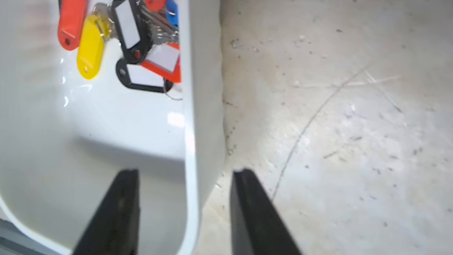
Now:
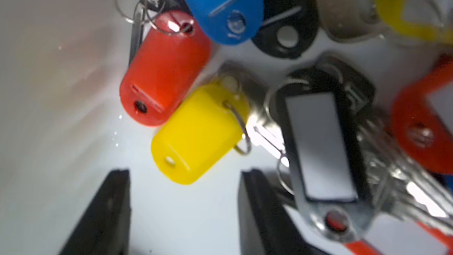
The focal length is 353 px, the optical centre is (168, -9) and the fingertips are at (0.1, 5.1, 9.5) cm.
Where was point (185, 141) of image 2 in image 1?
[88, 53]
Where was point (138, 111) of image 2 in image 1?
[67, 44]
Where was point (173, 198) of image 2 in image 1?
[90, 92]
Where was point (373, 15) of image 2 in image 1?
out of view
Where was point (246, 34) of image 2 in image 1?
out of view
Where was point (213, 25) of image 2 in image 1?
out of view
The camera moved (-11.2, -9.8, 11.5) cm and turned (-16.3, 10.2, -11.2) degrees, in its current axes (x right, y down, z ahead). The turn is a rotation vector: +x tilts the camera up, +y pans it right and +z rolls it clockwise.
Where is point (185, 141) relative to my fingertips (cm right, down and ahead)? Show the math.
In image 1: (88, 53)
Lens distortion: small
Without the rotation = (88, 53) rotated by (16.3, -10.2, 11.2) degrees = (17, -71)
Parallax in y = -71 - 141 = -212 px
Pixels from centre = -71 - (-9) = -62 px
Depth = (focal length * move down - pixels from centre * move ahead) / parallax = (353 * (-9.8) - (-62) * 11.5) / (-212) = (-3459.4 - (-713)) / (-212) = -2746.4 / (-212) = 13.0 cm
Right of the camera: about 0.6 cm
Down from the camera: about 5.2 cm
From the fingertips = (right, down, depth) - fingertips = (0.6, 5.2, 13.0) - (0.1, 5.1, 9.5) = (0.5, 0.1, 3.5) cm
If I closed now, would that point be between the fingertips? no
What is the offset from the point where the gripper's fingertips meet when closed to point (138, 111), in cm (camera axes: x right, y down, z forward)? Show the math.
In image 1: (67, 44)
Lens distortion: small
Without the rotation = (67, 44) rotated by (16.3, -10.2, 11.2) degrees = (-5, -85)
Parallax in y = -85 - 111 = -196 px
Pixels from centre = -85 - (-9) = -76 px
Depth = (focal length * move down - pixels from centre * move ahead) / parallax = (353 * (-9.8) - (-76) * 11.5) / (-196) = (-3459.4 - (-874)) / (-196) = -2585.4 / (-196) = 13.2 cm
Right of the camera: about -1.1 cm
Down from the camera: about 4.2 cm
From the fingertips = (right, down, depth) - fingertips = (-1.1, 4.2, 13.2) - (0.1, 5.1, 9.5) = (-1.2, -0.9, 3.7) cm
If I closed now, would that point be between the fingertips? no
